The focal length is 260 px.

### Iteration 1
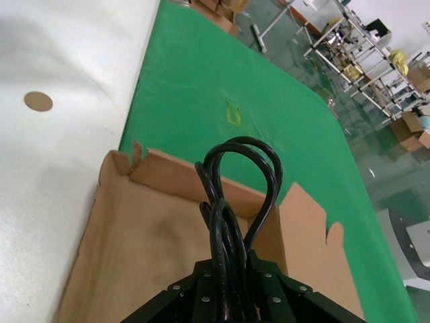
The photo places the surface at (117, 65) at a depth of 1.2 feet.
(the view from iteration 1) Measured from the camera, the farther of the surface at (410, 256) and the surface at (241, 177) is the surface at (410, 256).
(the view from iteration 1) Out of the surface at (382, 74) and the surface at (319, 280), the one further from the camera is the surface at (382, 74).

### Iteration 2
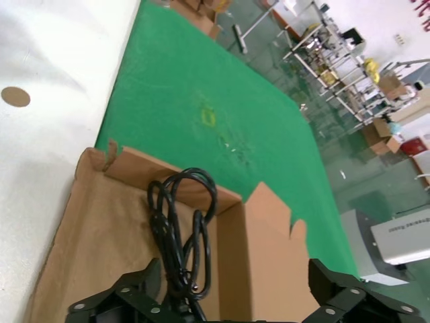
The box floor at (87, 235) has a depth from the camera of 0.8 feet.
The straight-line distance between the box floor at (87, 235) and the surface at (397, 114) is 22.2 feet.
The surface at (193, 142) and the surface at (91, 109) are 0.5 feet apart.
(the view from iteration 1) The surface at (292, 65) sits 11.3 feet from the camera.
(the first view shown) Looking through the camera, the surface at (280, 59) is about 10.8 feet away.
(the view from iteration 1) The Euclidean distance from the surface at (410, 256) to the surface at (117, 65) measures 7.3 feet.
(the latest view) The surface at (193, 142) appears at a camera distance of 1.4 feet.
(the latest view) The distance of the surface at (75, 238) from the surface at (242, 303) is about 0.6 feet.
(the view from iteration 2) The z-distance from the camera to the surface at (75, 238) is 0.8 feet.
